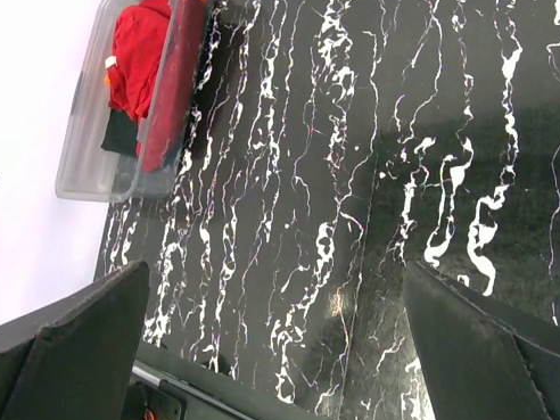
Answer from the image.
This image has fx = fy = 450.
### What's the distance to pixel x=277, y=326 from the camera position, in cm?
About 52.2 centimeters.

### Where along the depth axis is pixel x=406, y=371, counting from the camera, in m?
Depth: 0.406 meters.

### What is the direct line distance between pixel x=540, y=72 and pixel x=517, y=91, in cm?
I get 2.3 centimeters.

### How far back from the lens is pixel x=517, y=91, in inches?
I'd say 15.4 inches.

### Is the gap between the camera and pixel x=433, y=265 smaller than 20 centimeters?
No

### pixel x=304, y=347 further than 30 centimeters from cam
Yes

